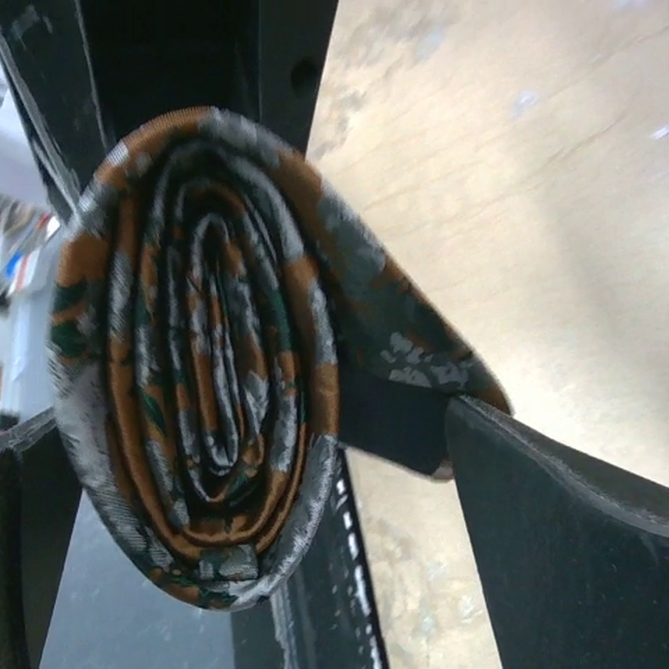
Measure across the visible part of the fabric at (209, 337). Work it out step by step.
Physical size ≈ 8.1 cm
Endpoints: (91, 184), (328, 490)
Apparent size = √((328 - 91)² + (490 - 184)²) = 387 px
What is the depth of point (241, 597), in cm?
13.1
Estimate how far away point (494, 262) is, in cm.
33.4
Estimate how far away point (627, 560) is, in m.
0.074
